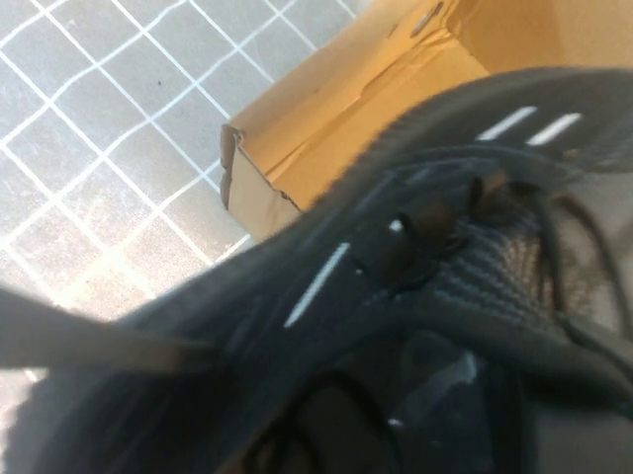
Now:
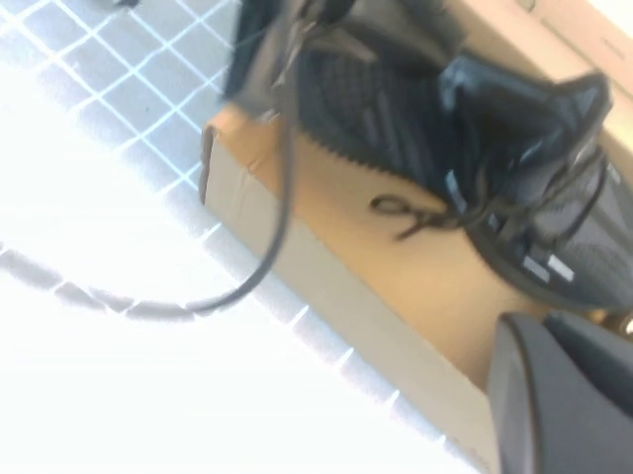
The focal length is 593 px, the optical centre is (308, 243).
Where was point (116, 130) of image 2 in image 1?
[119, 112]
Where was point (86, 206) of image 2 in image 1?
[80, 211]
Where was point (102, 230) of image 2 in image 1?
[99, 242]
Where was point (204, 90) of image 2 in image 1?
[230, 60]
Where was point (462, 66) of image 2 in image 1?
moved
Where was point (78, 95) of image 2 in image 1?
[73, 64]
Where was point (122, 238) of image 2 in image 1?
[123, 253]
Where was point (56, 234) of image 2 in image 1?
[42, 246]
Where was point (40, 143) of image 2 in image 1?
[23, 127]
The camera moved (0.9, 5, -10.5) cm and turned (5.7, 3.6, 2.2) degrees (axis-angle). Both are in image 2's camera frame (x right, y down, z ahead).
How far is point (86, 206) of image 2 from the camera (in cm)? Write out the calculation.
Same point in image 1: (80, 211)
Lens distortion: small
With the camera's turn undone = (80, 211) rotated by (-5.7, -3.6, -2.2) degrees = (36, 280)
Disparity in y = 280 - 206 = 74 px
Pixels from centre = 280 - 243 = 37 px
Depth = (focal length · move down - pixels from centre · move ahead) / disparity = (593 · 5 - 37 · (-10.5)) / 74 = (2965 - (-388.5)) / 74 = 3353.5 / 74 = 45.3 cm
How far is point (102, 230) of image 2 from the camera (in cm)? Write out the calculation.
Same point in image 1: (99, 242)
Lens distortion: small
With the camera's turn undone = (99, 242) rotated by (-5.7, -3.6, -2.2) degrees = (56, 311)
Disparity in y = 311 - 230 = 81 px
Pixels from centre = 311 - 243 = 68 px
Depth = (focal length · move down - pixels from centre · move ahead) / disparity = (593 · 5 - 68 · (-10.5)) / 81 = (2965 - (-714)) / 81 = 3679 / 81 = 45.4 cm
